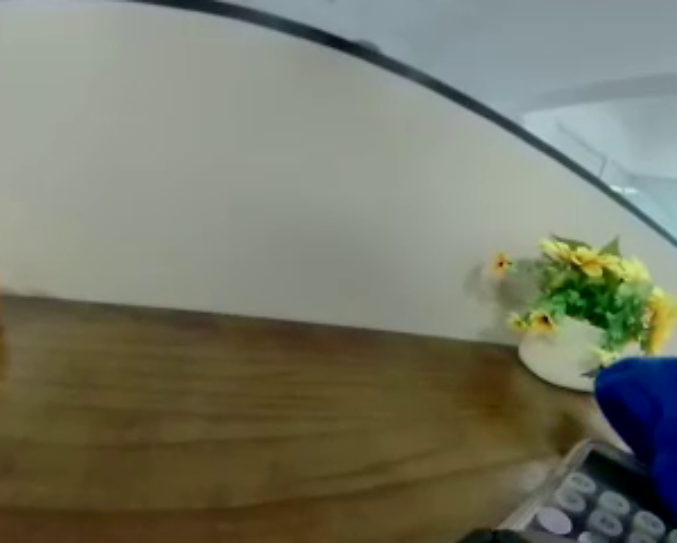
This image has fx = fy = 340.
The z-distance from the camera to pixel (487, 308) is 40.3 cm.
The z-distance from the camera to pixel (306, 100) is 33.0 cm.
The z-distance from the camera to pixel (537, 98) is 243.0 cm.
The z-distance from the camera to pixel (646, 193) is 285.0 cm.
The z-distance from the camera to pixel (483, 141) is 36.2 cm.
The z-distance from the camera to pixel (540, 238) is 39.7 cm.
